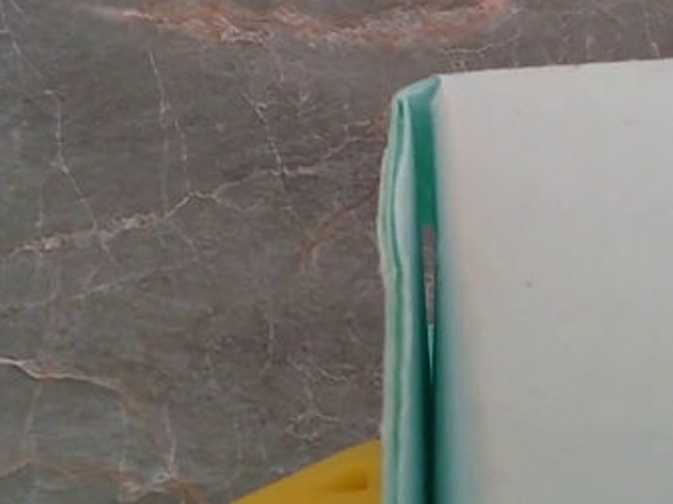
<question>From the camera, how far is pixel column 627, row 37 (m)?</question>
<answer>That's 0.203m.</answer>
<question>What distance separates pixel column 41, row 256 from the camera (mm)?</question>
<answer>173mm from the camera.</answer>
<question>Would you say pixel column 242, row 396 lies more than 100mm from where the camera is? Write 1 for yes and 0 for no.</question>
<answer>1</answer>
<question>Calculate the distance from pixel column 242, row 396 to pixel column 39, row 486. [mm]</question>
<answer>Around 42mm, point to point.</answer>
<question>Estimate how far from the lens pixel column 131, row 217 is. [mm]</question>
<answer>Roughly 177mm.</answer>
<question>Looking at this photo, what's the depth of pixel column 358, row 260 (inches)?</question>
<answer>Pixel column 358, row 260 sits about 7.2in away.</answer>
